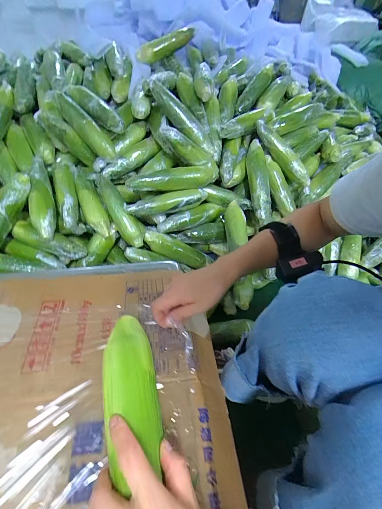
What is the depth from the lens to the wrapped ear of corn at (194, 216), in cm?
73.3
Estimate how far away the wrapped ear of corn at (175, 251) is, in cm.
72.5
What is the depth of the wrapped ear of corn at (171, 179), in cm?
69.4
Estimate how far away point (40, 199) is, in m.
0.61
